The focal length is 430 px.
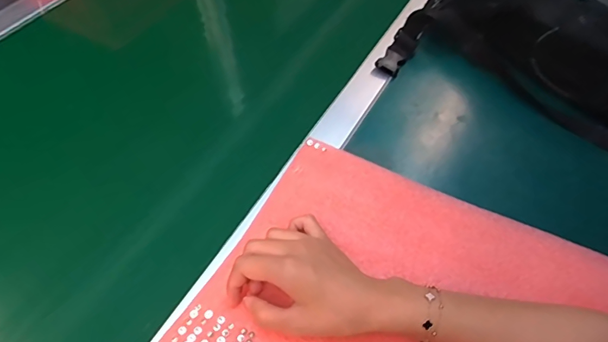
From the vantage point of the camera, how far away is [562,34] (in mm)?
471

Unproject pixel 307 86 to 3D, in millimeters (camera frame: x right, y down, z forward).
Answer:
(13, -260, 1343)

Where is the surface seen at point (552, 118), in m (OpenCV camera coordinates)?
(0.297, -0.063, 0.495)

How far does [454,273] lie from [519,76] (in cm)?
29.0

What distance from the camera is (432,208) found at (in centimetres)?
41.0

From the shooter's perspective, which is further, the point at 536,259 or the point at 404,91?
the point at 404,91

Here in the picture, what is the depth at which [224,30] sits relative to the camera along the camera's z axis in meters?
1.08

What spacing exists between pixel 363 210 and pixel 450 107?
189mm

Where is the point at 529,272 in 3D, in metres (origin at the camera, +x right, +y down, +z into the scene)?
(0.204, 0.092, 0.374)

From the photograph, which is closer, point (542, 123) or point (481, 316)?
point (481, 316)

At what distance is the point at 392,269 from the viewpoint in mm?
375

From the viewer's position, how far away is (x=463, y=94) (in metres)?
0.52

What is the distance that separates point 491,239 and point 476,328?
116 mm

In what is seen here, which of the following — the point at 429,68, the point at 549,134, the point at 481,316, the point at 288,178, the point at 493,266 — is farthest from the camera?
the point at 429,68

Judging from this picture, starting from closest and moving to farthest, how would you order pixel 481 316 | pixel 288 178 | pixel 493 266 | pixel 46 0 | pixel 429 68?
1. pixel 481 316
2. pixel 493 266
3. pixel 288 178
4. pixel 429 68
5. pixel 46 0

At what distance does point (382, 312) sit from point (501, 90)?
0.35m

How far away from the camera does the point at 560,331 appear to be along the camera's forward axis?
0.967 ft

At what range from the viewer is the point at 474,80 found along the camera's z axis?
21.07 inches

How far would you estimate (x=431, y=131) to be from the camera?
485mm

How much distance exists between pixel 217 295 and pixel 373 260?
136 mm

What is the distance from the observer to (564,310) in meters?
0.31

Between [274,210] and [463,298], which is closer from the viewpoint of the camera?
[463,298]

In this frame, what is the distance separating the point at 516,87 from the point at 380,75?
0.17m
